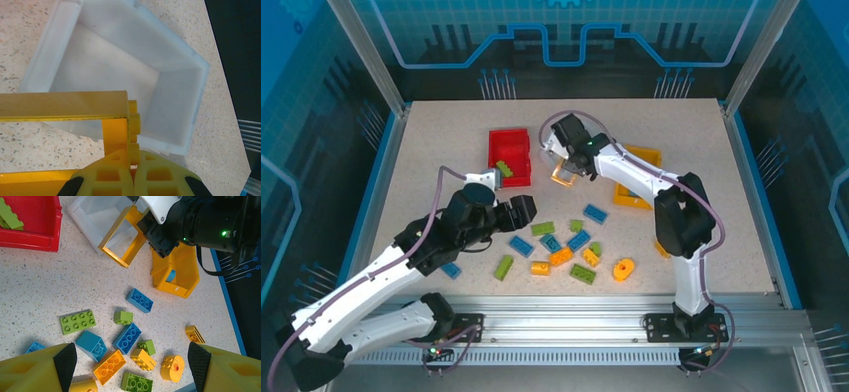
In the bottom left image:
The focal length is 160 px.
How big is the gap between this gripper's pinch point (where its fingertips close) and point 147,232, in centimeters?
18.5

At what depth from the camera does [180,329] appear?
0.463m

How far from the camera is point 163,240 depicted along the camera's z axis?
245 millimetres

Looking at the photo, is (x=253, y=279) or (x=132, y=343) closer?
(x=132, y=343)

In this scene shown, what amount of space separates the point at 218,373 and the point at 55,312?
28.9 centimetres

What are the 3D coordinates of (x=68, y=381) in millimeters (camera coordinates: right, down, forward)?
(-33, 47, 84)

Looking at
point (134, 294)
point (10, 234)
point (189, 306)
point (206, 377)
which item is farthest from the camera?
point (189, 306)

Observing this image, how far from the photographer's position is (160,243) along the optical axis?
24.7 cm

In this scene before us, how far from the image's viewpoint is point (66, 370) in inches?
3.18

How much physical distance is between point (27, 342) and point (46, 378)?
0.791 ft

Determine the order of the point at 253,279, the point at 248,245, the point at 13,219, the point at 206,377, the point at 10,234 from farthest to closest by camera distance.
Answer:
the point at 253,279, the point at 13,219, the point at 10,234, the point at 248,245, the point at 206,377

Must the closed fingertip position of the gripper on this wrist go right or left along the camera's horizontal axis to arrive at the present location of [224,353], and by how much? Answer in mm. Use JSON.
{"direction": "right", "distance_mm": 43}

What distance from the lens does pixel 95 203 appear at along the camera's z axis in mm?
389

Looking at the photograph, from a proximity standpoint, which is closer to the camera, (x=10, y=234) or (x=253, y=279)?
(x=10, y=234)

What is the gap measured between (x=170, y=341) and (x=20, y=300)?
360 mm

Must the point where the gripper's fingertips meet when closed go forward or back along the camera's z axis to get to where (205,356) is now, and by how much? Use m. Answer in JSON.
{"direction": "back", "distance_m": 0.020}

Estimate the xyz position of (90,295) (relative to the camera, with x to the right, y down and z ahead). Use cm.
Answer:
(-8.6, 0.4, 34.1)

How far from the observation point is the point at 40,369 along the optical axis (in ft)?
0.200

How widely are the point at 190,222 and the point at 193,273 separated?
0.966 ft

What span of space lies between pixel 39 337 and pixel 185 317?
393 millimetres

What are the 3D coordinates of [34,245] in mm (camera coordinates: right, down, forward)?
(-167, -83, 273)

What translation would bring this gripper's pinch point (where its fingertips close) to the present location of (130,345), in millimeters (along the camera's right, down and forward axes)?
(-1, 75, 243)

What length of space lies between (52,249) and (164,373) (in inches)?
14.13

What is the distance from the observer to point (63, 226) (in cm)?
35.5

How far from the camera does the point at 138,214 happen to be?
10.64 inches

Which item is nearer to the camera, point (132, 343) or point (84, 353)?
point (84, 353)

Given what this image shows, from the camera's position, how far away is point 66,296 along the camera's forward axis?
1.027 ft
